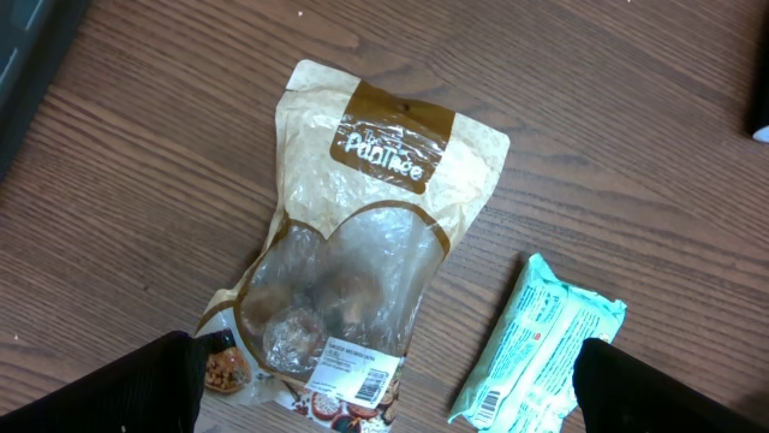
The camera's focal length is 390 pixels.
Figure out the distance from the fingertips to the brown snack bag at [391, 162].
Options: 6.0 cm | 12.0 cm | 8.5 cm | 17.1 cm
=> 17.1 cm
